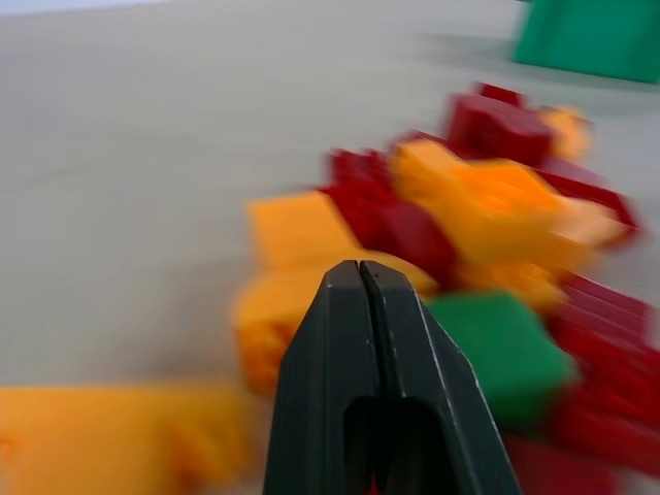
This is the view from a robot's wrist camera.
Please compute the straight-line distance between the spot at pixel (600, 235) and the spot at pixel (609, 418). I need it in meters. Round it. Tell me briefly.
It's about 0.08 meters.
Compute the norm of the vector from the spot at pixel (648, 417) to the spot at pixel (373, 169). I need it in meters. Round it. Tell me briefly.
0.13 meters or so.
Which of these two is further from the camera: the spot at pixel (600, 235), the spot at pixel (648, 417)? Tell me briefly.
The spot at pixel (600, 235) is deeper.
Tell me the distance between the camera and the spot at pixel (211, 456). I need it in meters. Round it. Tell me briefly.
About 0.09 meters from the camera.
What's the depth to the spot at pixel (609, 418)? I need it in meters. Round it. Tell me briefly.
About 0.10 meters.
